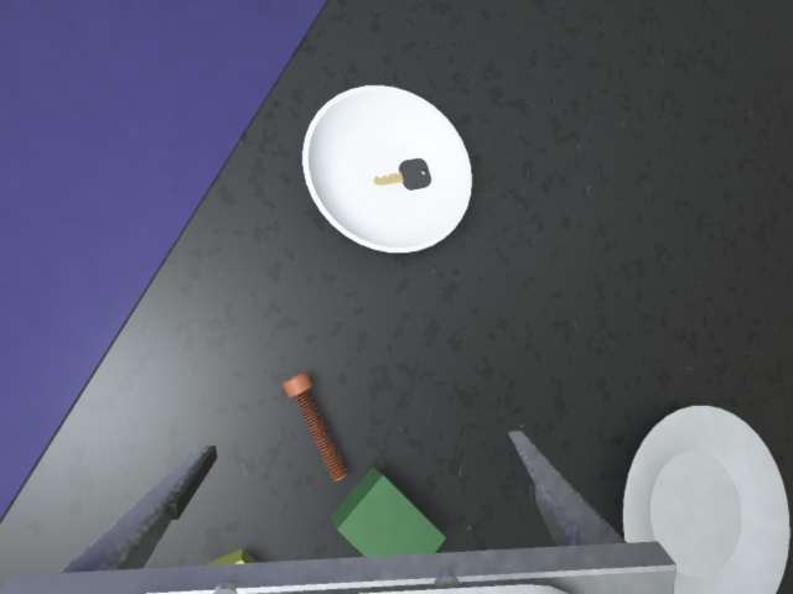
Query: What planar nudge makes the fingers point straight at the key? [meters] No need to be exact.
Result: right: 0.02, up: 0.08
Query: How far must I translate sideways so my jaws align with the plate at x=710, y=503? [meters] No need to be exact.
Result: right: 0.26
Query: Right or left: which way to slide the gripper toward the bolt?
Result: left
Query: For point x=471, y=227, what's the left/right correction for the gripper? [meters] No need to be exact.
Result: right: 0.07
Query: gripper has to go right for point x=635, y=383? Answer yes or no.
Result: Yes.
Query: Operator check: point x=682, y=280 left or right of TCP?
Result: right
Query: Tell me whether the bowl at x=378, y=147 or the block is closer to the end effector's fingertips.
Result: block
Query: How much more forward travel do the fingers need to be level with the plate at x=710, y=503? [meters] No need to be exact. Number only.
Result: 0.18
